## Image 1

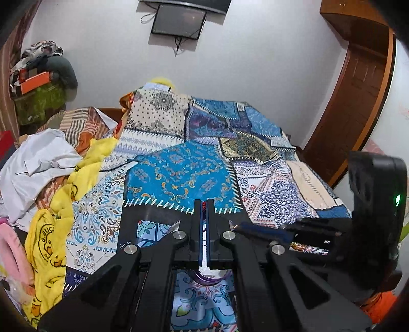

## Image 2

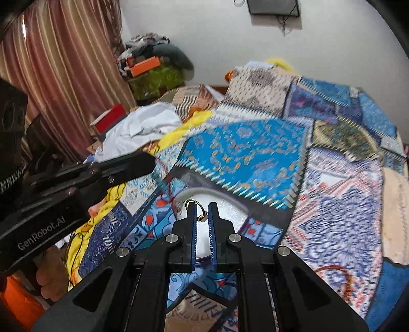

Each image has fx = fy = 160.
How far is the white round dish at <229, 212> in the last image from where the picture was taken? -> 7.3 inches.
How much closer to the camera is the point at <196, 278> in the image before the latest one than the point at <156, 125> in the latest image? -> 22.3 inches.
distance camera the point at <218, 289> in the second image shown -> 5.1 inches.
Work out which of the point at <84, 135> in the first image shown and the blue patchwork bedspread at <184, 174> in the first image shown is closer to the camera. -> The blue patchwork bedspread at <184, 174> in the first image shown.
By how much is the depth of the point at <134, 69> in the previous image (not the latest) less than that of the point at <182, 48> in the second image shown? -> 7.9 inches.
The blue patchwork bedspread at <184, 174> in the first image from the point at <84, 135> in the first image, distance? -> 26.6 inches.
